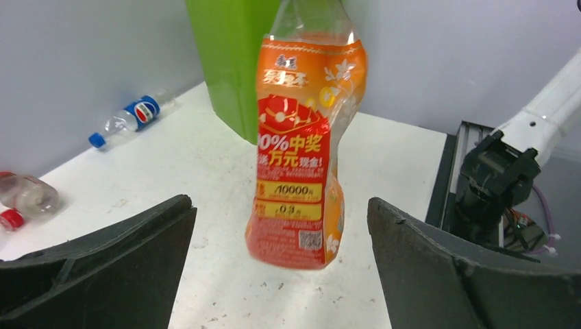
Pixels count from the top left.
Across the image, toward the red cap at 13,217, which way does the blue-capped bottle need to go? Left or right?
Left.
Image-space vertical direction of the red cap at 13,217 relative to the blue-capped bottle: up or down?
Down.
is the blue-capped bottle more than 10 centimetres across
Nope.
